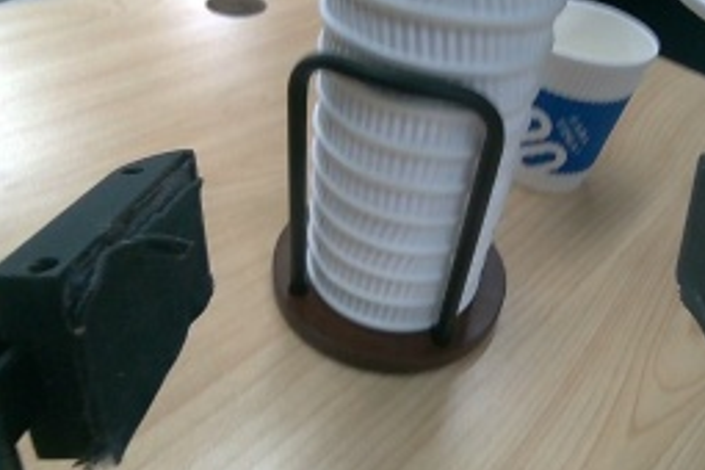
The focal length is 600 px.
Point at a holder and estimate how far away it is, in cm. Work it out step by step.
Location: (382, 352)
Endpoints: (292, 207), (482, 223)
Span in the image = sqrt((482 - 292)**2 + (223 - 207)**2) = 191 px
Actual span ~ 7.1 cm
Distance = focal length * actual span / span in the image = 600 * 7.1 / 191 = 22.3 cm
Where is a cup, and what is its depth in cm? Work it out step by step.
Location: (568, 142)
Endpoints: (532, 186), (618, 13)
Span in the image = sqrt((618 - 532)**2 + (186 - 13)**2) = 193 px
Actual span ~ 11.0 cm
Distance = focal length * actual span / span in the image = 600 * 11.0 / 193 = 34.2 cm
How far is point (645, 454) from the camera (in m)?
0.233
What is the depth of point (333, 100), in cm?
19.8
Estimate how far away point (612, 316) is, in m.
0.286
